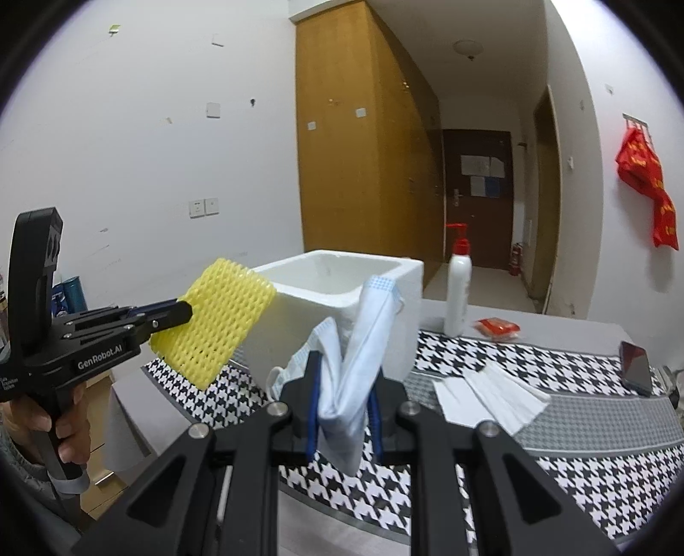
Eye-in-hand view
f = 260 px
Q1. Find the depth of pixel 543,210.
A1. ~79.0 inches.

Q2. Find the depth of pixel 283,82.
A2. ~52.5 inches.

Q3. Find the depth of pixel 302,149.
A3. ~62.9 inches.

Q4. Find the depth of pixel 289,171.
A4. ~62.7 inches.

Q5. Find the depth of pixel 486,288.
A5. ~107.3 inches.

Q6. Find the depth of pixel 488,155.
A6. ~116.1 inches.

